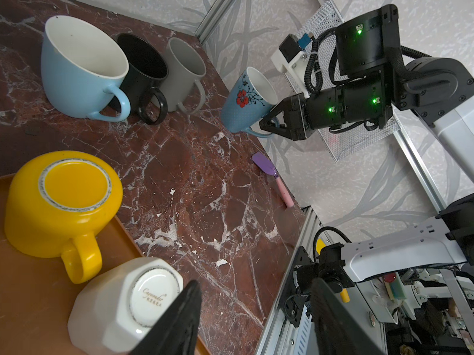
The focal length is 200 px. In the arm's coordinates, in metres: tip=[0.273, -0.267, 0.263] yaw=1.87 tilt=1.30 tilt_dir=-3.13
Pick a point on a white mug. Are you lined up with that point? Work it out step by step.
White mug: pixel (120, 305)
Spot straight below the gripper: (138, 323)
Offset right in the picture ≈ -0.019 m
Offset up in the picture ≈ 0.011 m
Picture right, in the arm's axes = (cos(yaw), sin(yaw)) = (cos(1.87), sin(1.87)) = (-0.295, 0.956)
Picture up, in the arm's axes = (-sin(yaw), cos(yaw)) = (-0.956, -0.295)
Move = offset right × picture right + offset up × picture up = -0.019 × (-0.295, 0.956) + 0.011 × (-0.956, -0.295) = (-0.005, -0.021) m
Goal = tip + move = (0.273, -0.267) + (-0.005, -0.021) = (0.268, -0.288) m
Length of the move = √((-0.005)² + (-0.021)²) = 0.022 m
Lined up (within 0.02 m)? 0.022 ≥ 0.02, so no
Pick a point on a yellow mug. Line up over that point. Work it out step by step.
Yellow mug: pixel (66, 190)
Spot straight below the gripper: (138, 323)
Offset right in the picture ≈ -0.092 m
Offset up in the picture ≈ 0.087 m
Picture right, in the arm's axes = (cos(yaw), sin(yaw)) = (cos(1.87), sin(1.87)) = (-0.295, 0.956)
Picture up, in the arm's axes = (-sin(yaw), cos(yaw)) = (-0.956, -0.295)
Move = offset right × picture right + offset up × picture up = -0.092 × (-0.295, 0.956) + 0.087 × (-0.956, -0.295) = (-0.056, -0.114) m
Goal = tip + move = (0.273, -0.267) + (-0.056, -0.114) = (0.217, -0.381) m
Length of the move = √((-0.056)² + (-0.114)²) = 0.127 m
Already lined up (within 0.02 m)? 0.127 ≥ 0.02, so no
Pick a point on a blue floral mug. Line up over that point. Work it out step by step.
Blue floral mug: pixel (252, 98)
Spot straight below the gripper: (138, 323)
Offset right in the picture ≈ 0.050 m
Offset up in the picture ≈ 0.301 m
Picture right, in the arm's axes = (cos(yaw), sin(yaw)) = (cos(1.87), sin(1.87)) = (-0.295, 0.956)
Picture up, in the arm's axes = (-sin(yaw), cos(yaw)) = (-0.956, -0.295)
Move = offset right × picture right + offset up × picture up = 0.050 × (-0.295, 0.956) + 0.301 × (-0.956, -0.295) = (-0.303, -0.041) m
Goal = tip + move = (0.273, -0.267) + (-0.303, -0.041) = (-0.030, -0.308) m
Length of the move = √((-0.303)² + (-0.041)²) = 0.306 m
Already lined up (within 0.02 m)? 0.306 ≥ 0.02, so no
